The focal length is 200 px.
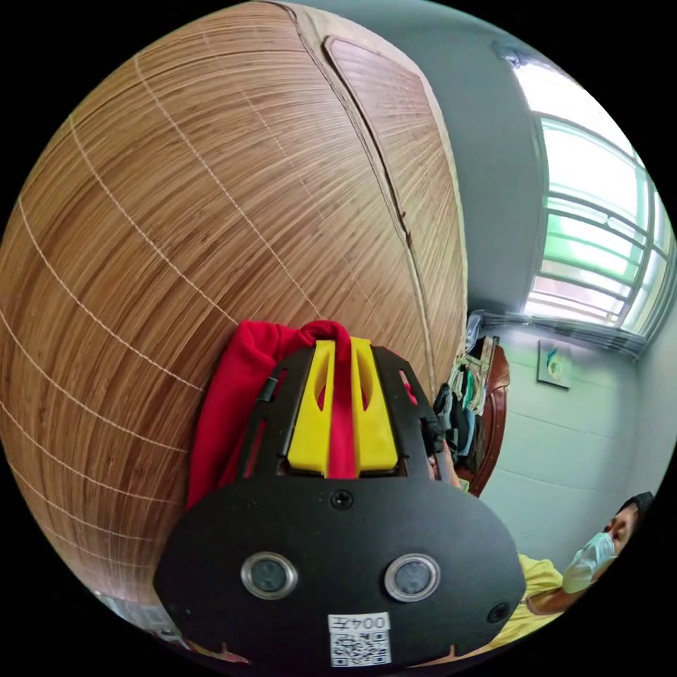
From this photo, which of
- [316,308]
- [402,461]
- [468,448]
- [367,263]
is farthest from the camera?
[468,448]

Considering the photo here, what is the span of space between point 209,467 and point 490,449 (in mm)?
1980

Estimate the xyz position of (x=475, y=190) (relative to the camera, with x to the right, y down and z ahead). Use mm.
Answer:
(1031, -1172, 1020)

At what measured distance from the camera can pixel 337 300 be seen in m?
0.21

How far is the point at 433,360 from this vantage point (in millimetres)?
676

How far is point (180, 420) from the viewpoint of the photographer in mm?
111

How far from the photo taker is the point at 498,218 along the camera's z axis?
108.5 cm

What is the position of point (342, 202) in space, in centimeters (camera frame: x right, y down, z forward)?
(0.2, -15.4, 18.3)

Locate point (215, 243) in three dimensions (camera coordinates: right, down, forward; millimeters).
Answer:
(-84, -68, 108)

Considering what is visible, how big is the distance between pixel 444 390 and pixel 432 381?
0.35 meters

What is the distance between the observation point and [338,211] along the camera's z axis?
0.602ft

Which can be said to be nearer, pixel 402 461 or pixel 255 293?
pixel 402 461

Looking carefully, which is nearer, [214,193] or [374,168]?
[214,193]

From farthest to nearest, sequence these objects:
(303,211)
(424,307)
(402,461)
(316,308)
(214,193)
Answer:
(424,307) > (316,308) > (303,211) > (214,193) > (402,461)

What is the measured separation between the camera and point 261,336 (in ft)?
0.47

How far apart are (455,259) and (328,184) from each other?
2.652 ft

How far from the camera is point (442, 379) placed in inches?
39.04

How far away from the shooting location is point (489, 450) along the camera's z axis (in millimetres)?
1272

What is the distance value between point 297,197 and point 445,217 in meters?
0.61

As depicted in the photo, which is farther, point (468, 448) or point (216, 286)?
point (468, 448)

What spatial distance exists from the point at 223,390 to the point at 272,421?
8.1 centimetres

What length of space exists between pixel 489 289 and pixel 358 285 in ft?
6.90

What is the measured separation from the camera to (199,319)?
113 millimetres
